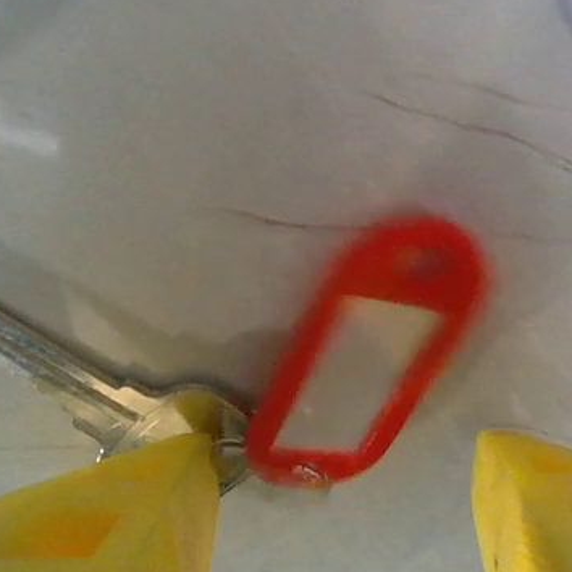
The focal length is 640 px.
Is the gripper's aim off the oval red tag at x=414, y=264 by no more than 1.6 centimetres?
no
